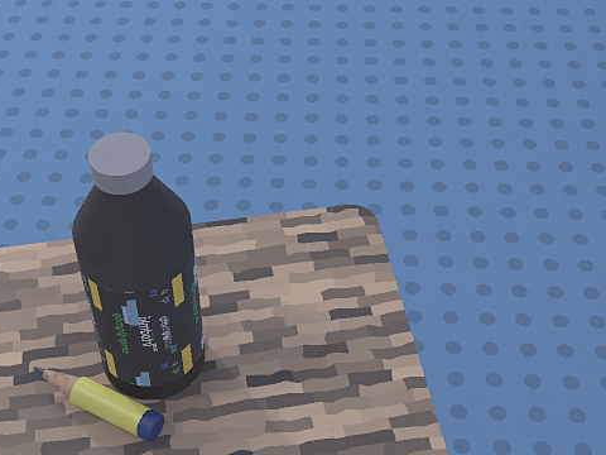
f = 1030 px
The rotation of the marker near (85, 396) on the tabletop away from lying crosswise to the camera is 27°.
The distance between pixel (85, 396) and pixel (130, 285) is 100 mm.
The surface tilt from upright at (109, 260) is 28°.
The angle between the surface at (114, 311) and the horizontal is 90°.
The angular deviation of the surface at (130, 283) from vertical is 0°.
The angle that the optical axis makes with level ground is 48°.
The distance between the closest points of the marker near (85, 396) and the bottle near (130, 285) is 6 mm.
